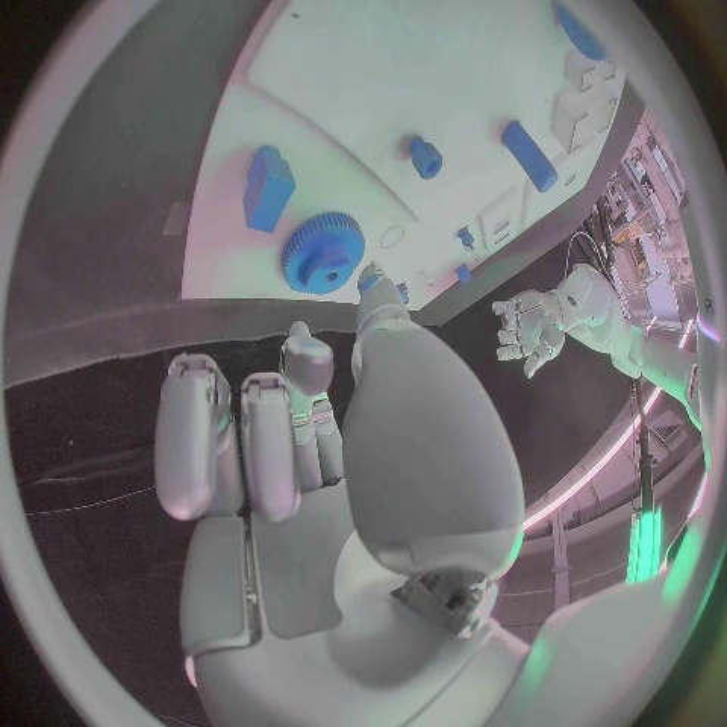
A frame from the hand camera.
[request] From the camera's point of view, is the point at <208, 336> or the gear located at <320, 250> farther away?
[reply] The point at <208, 336>
[request] Going by depth from the camera, is the point at <296, 229> the nearer one relative to the point at <282, 164>? Write 1 for yes and 0 for no.
[reply] 0
[request] Which is the more faraway one, the point at <424, 234> or the point at <373, 205>?
[reply] The point at <424, 234>
[request] Let me know the depth of the point at <238, 162>.
[reply] Approximately 6.3 centimetres
[request] Please determine how far apart the gear located at <320, 250> and the point at <208, 336> are.
[reply] Approximately 13.5 centimetres
[request] I need the actual distance from the point at <300, 315> to the point at <373, 205>, not the on-screen one.
[reply] Approximately 12.9 centimetres
[request] Need depth of the point at <300, 315> from the camera.
[reply] Approximately 22.1 centimetres
